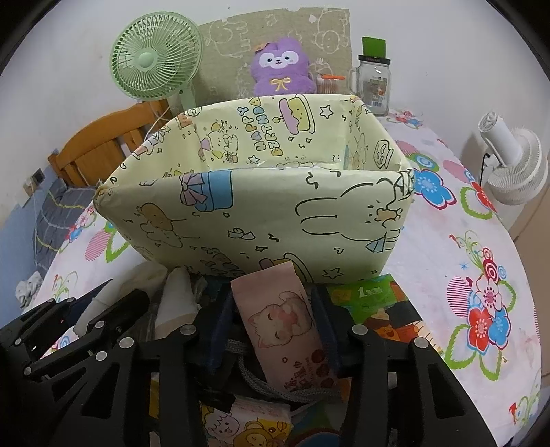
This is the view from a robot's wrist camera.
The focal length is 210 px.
Report the depth value at the green printed packet at x=378, y=303. Give it in cm. Digits only.

10.9

What depth would a depth sensor at the camera report for the cat at x=282, y=316? Give it in cm. Digits only.

10.6

Estimate, in the real 3D scene, the distance from the green printed packet at x=378, y=303 to the cat at x=282, y=316. Give it in cm. Digits only.

5.7

